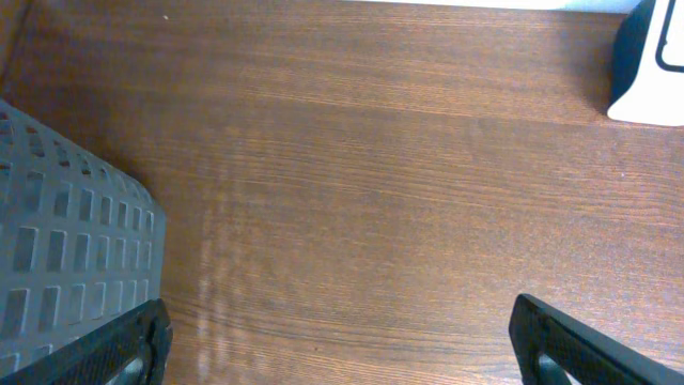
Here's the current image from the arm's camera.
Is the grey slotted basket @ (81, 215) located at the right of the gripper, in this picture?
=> nope
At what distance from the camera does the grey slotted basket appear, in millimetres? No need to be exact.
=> roughly 259mm
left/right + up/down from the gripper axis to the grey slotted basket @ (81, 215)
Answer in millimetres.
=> left 197mm; down 57mm
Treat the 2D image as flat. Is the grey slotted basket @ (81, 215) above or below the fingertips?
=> above
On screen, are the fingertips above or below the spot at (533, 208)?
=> below
